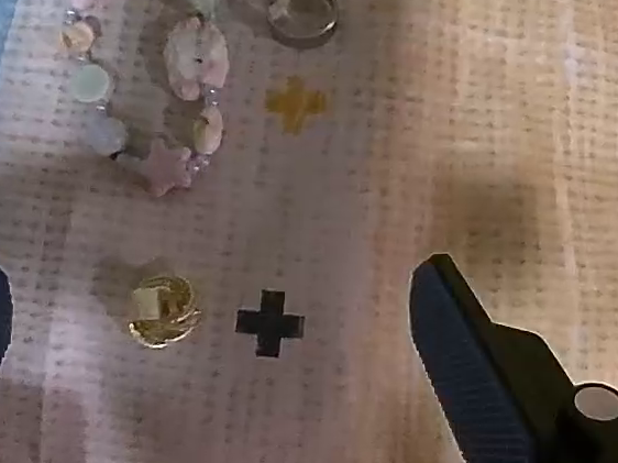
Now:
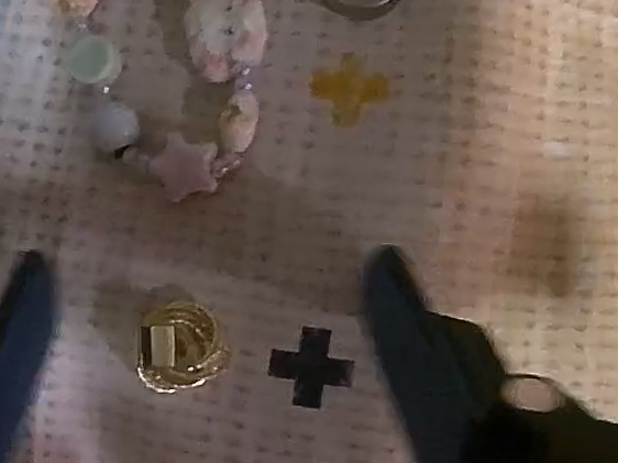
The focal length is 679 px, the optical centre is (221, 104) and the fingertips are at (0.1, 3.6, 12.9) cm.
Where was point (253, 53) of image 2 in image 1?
[218, 77]
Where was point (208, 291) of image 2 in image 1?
[186, 265]
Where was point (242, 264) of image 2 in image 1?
[212, 242]
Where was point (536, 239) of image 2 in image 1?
[450, 217]
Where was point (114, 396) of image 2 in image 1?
[111, 354]
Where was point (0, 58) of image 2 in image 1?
[15, 86]
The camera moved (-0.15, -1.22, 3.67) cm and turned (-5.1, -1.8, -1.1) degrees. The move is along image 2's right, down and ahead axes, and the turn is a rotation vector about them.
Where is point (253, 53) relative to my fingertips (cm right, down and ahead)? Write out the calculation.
Same point in image 1: (218, 77)
Lens distortion: small
With the camera's turn undone = (218, 77) rotated by (5.1, 1.8, 1.1) degrees = (241, 16)
Disparity in y = 16 - 53 = -37 px
Pixels from centre = 16 - 104 = -88 px
Depth = (focal length × move down - pixels from centre × move ahead) / disparity = (679 × (-1.22) - (-88) × 3.67) / (-37) = (-828.38 - (-322.96)) / (-37) = -505.42 / (-37) = 13.7 cm
Right of the camera = (x - centre x) × depth / focal length = (253 - 221) × 13.7 / 679 = 0.6 cm
Down from the camera = (y - centre y) × depth / focal length = (53 - 104) × 13.7 / 679 = -1.0 cm
From the fingertips = (right, down, depth) - fingertips = (0.6, -1.0, 13.7) - (0.1, 3.6, 12.9) = (0.5, -4.6, 0.8) cm
If I closed now, would that point be between the fingertips? no
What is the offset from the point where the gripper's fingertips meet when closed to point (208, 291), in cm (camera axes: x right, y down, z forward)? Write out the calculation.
Same point in image 1: (186, 265)
Lens distortion: small
With the camera's turn undone = (186, 265) rotated by (5.1, 1.8, 1.1) degrees = (205, 202)
Disparity in y = 202 - 291 = -89 px
Pixels from centre = 202 - 104 = 98 px
Depth = (focal length × move down - pixels from centre × move ahead) / disparity = (679 × (-1.22) - 98 × 3.67) / (-89) = (-828.38 - 359.66) / (-89) = -1188.04 / (-89) = 13.3 cm
Right of the camera = (x - centre x) × depth / focal length = (208 - 221) × 13.3 / 679 = -0.3 cm
Down from the camera = (y - centre y) × depth / focal length = (291 - 104) × 13.3 / 679 = 3.7 cm
From the fingertips = (right, down, depth) - fingertips = (-0.3, 3.7, 13.3) - (0.1, 3.6, 12.9) = (-0.4, 0.1, 0.4) cm
If I closed now, would that point be between the fingertips? yes
